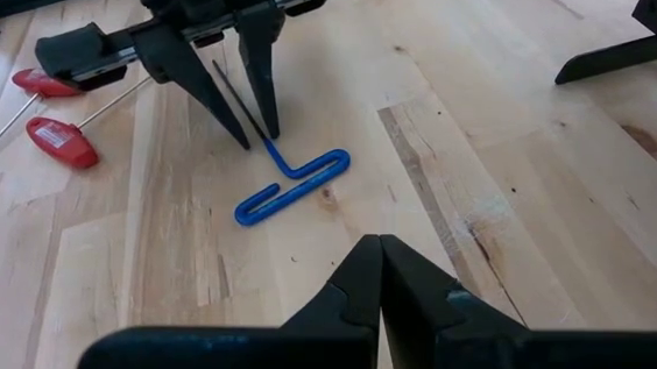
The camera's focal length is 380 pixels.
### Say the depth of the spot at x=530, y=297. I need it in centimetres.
17.5 centimetres

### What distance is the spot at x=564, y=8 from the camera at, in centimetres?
29.0 centimetres

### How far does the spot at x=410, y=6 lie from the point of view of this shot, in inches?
12.9 inches

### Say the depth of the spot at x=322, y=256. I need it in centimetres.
20.7 centimetres

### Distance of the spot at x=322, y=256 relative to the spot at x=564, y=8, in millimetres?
277 millimetres

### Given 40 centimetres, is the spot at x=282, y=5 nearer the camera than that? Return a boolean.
true

